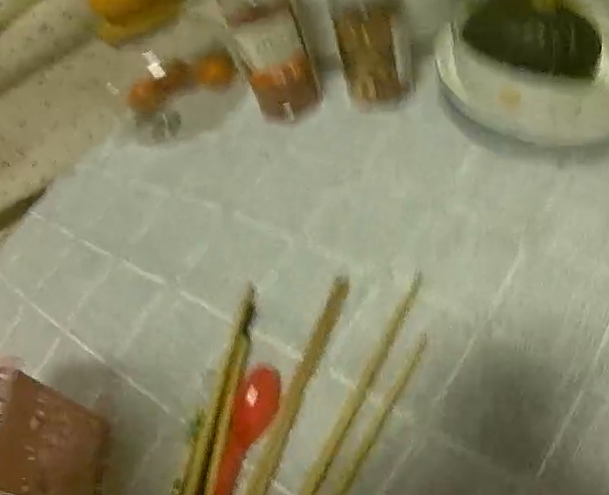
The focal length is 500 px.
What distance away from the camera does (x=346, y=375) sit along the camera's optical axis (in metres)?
0.284

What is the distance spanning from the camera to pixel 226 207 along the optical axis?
392 mm

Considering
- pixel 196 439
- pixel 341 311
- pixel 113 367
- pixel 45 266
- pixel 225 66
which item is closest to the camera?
pixel 196 439

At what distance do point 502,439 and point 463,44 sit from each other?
270 mm

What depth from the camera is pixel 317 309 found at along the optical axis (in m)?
0.316

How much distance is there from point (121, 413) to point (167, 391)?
3.9 centimetres

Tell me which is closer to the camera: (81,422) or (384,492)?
(384,492)

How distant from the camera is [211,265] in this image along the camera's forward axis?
0.362 meters

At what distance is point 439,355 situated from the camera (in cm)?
27.5

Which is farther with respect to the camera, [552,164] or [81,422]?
[552,164]

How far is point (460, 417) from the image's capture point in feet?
0.821

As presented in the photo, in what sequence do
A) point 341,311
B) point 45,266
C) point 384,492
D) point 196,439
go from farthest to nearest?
point 45,266, point 341,311, point 196,439, point 384,492

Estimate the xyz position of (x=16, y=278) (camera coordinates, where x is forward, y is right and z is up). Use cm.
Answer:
(43.1, -28.3, -1.2)

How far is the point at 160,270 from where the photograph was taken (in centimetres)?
37.4

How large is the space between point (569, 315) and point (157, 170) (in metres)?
0.364

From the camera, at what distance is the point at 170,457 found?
283 mm

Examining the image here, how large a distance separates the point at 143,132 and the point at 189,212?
0.448 feet

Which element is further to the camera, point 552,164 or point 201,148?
point 201,148

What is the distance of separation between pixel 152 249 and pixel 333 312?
16.9 cm

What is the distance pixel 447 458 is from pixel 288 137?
0.290m

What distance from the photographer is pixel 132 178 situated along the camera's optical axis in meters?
0.456

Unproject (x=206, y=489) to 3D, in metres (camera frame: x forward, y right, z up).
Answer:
(0.258, -0.060, -0.135)

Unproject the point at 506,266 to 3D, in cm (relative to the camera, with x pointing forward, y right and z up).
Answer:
(29.7, 12.7, -0.9)
